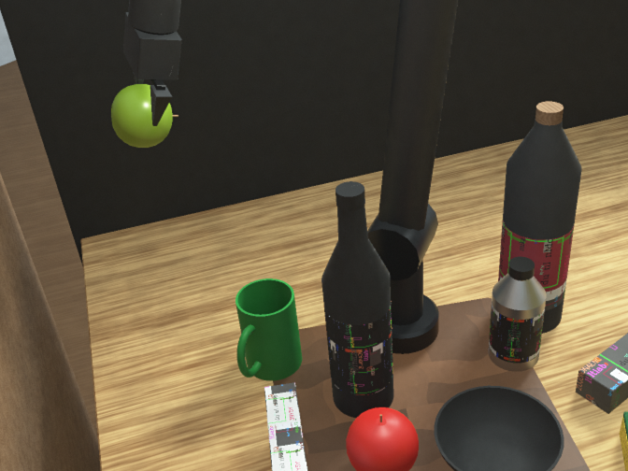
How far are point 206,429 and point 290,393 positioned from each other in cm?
14.8

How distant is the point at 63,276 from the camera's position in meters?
2.347

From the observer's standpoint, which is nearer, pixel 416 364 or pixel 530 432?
pixel 530 432

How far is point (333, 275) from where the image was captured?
32.15 inches

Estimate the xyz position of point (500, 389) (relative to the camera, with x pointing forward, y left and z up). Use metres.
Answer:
(0.881, -0.217, -0.179)

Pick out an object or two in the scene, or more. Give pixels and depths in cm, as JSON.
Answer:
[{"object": "bottle", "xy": [542, 206], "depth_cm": 89.5}, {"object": "bowl", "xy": [498, 431], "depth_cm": 87.6}]

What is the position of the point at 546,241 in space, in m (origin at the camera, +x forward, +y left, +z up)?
(0.922, -0.283, -0.007)

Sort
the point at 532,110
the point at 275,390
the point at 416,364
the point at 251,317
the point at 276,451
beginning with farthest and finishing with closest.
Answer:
the point at 532,110
the point at 416,364
the point at 251,317
the point at 275,390
the point at 276,451

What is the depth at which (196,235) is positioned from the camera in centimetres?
126.9

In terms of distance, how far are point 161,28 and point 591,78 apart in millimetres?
873

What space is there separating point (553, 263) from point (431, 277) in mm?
225

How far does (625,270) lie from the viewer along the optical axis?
1103 mm

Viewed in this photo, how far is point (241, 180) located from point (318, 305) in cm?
32.5

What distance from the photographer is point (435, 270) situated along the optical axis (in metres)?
1.140

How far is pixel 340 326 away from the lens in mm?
839

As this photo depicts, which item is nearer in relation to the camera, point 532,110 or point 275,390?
point 275,390

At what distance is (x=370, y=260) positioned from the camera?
807 mm

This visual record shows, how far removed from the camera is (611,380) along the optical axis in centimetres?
88.0
